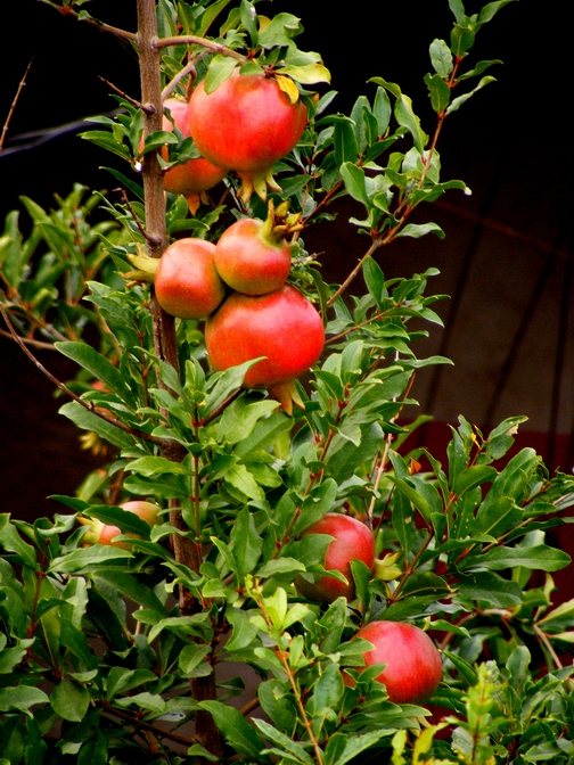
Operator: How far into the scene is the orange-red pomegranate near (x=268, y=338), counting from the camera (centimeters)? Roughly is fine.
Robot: 89 centimeters
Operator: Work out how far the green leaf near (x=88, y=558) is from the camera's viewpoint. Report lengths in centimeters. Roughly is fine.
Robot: 94 centimeters
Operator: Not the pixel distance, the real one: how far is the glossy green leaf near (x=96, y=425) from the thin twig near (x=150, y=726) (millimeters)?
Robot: 234 millimeters
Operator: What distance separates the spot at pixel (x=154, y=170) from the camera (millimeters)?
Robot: 933 millimeters
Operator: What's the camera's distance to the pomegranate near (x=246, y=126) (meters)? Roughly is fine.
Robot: 0.89 meters
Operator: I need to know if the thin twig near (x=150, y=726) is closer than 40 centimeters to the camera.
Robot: no
